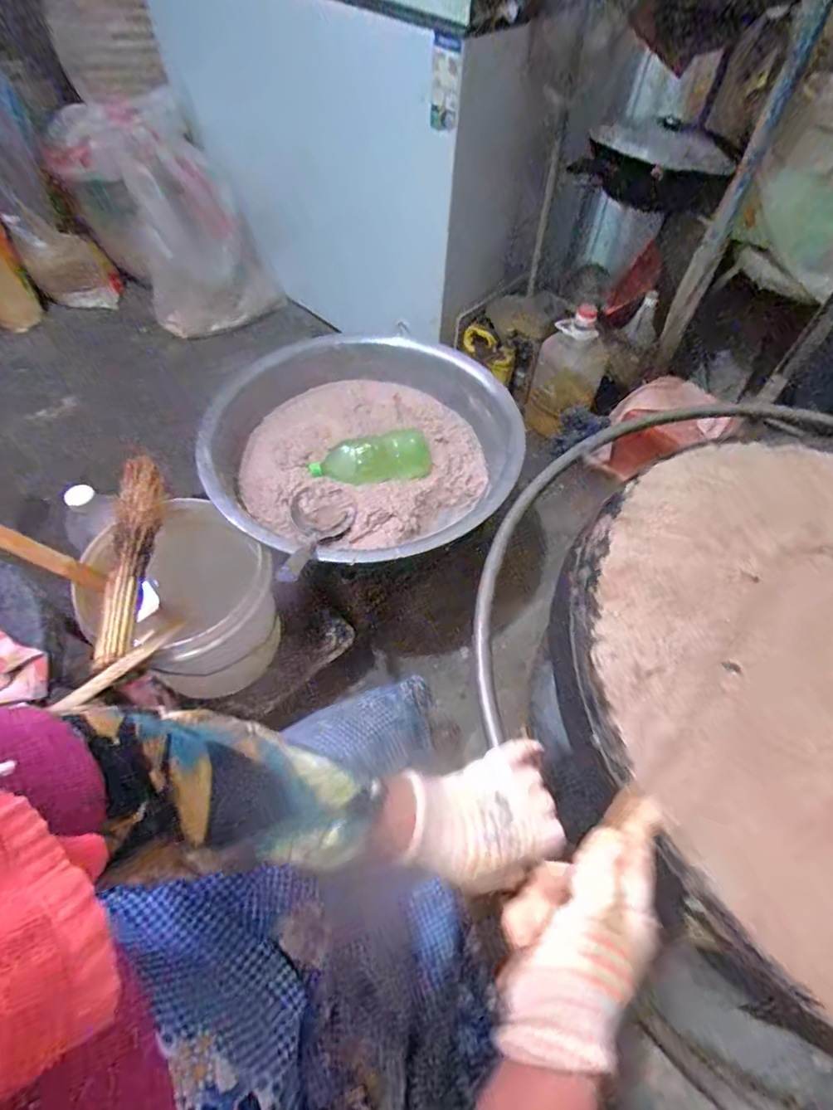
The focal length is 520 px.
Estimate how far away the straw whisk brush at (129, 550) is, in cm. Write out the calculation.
Opposite edges: (148, 456), (117, 660)
Actual size across the line of sight ≈ 30.0 cm
Size in pixels = √((148 - 117)² + (660 - 456)²) = 206 px
Distance from the camera = focal length × actual size / size in pixels = 520 × 30.0 / 206 = 75.7 cm
